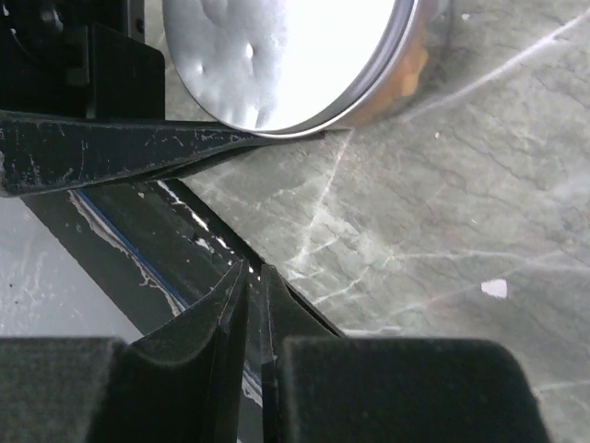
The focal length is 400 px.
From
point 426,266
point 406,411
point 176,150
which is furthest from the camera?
point 426,266

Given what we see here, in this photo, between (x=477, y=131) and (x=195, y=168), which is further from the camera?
(x=195, y=168)

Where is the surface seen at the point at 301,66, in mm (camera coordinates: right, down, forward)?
(2, -42, 110)

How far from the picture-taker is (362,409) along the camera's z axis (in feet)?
0.099

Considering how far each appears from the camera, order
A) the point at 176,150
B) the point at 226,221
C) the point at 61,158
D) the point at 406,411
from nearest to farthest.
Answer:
the point at 406,411 → the point at 61,158 → the point at 176,150 → the point at 226,221

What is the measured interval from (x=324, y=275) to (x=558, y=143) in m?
0.116

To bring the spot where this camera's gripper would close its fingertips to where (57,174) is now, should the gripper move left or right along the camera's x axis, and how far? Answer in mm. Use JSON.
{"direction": "left", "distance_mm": 54}

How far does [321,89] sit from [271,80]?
16 mm

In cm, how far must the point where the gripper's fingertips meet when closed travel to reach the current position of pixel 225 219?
8.9

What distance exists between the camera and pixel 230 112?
0.407 ft

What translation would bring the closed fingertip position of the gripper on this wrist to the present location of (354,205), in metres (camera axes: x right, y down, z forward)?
(0.044, -0.026, 0.044)

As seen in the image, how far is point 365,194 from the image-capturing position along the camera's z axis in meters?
0.189

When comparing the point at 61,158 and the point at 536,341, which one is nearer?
the point at 61,158

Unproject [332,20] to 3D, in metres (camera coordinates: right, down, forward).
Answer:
(0.009, -0.052, 0.103)

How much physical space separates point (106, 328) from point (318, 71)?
0.291m

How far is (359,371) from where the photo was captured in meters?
0.032

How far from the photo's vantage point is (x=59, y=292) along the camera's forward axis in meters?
0.335

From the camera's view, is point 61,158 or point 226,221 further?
point 226,221

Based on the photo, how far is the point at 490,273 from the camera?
0.173m

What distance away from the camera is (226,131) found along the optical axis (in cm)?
14.5

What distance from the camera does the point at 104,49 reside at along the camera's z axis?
148mm

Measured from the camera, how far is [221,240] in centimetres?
23.7

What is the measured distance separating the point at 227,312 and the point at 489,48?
13.5cm

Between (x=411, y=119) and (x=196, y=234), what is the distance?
142 millimetres

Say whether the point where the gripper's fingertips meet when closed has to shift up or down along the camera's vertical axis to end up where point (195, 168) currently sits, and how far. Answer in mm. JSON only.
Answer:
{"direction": "up", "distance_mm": 43}

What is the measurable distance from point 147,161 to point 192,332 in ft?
0.243

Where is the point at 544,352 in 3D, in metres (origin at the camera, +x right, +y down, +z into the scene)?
(0.103, 0.054, 0.172)
